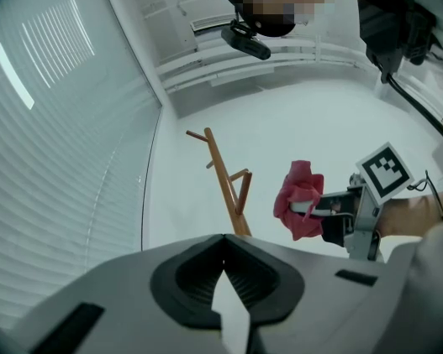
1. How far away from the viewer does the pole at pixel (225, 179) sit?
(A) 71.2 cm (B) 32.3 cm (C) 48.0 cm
(B)
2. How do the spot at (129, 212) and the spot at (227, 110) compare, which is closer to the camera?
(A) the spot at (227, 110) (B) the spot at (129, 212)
(B)
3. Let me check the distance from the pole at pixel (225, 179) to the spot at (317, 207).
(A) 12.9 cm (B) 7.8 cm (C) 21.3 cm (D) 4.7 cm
(C)
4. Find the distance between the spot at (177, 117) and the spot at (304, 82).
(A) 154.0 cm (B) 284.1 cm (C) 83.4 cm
(A)
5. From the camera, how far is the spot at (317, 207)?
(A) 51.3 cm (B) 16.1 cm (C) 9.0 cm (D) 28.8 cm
(B)
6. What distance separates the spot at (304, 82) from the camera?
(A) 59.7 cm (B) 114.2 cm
(B)
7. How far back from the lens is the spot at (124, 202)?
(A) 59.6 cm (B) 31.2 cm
(B)
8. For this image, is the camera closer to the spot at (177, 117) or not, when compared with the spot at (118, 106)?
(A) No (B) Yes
(A)
